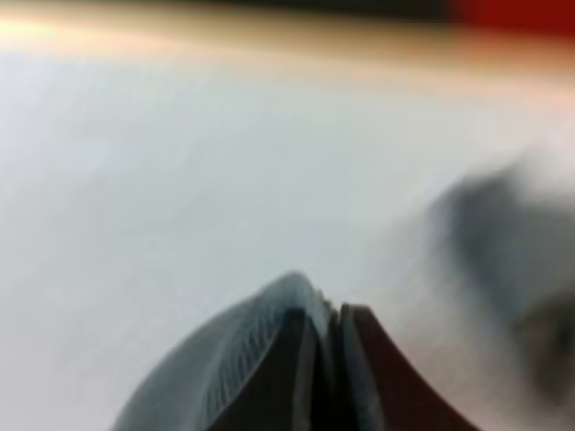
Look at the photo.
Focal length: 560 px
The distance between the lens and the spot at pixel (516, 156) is 43.8 centimeters.
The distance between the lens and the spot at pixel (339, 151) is 45.3 centimeters.
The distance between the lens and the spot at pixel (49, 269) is 41.6 centimeters.
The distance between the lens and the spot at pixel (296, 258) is 40.8 centimeters.
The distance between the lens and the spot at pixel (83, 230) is 43.3 centimeters.
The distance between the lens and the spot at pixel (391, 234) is 41.3 centimeters.
